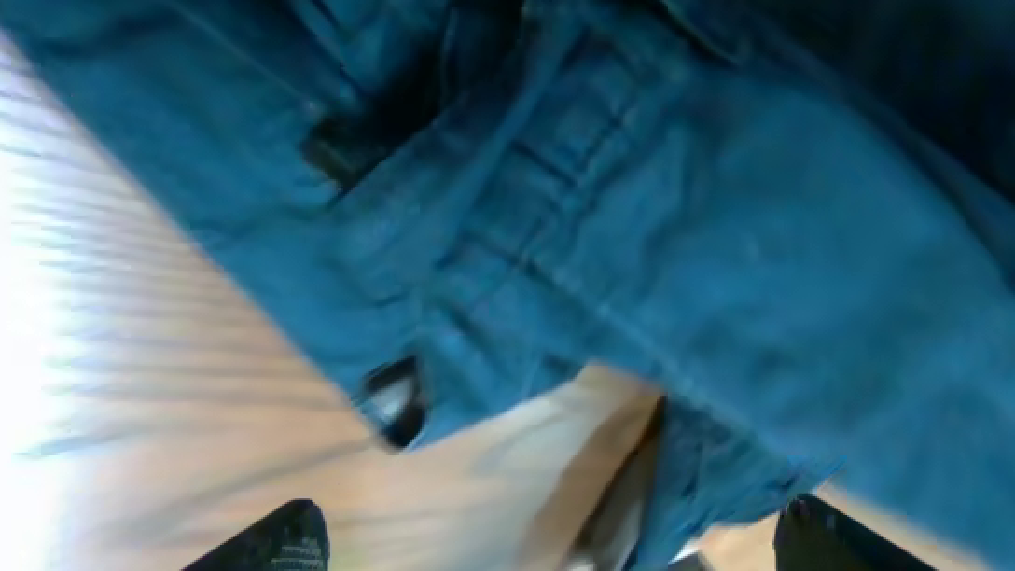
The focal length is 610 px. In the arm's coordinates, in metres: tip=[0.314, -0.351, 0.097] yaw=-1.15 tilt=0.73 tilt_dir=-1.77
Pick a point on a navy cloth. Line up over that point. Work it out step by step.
Navy cloth: pixel (736, 221)
Where the gripper would land: (315, 209)
Offset right in the image ≈ 0.074 m
Offset up in the image ≈ 0.005 m
Image right, in the arm's axes = (cos(yaw), sin(yaw)) = (cos(-1.15), sin(-1.15)) = (0.408, -0.913)
Image up, in the arm's axes = (-sin(yaw), cos(yaw)) = (0.913, 0.408)
Move = offset right * image right + offset up * image up = 0.074 * (0.408, -0.913) + 0.005 * (0.913, 0.408) = (0.035, -0.066) m
New position = tip + move = (0.314, -0.351) + (0.035, -0.066) = (0.349, -0.417) m
Distance to move = sqrt(0.035^2 + (-0.066)^2) = 0.075 m
Lined up already (within 0.02 m)? 0.075 >= 0.02, so no
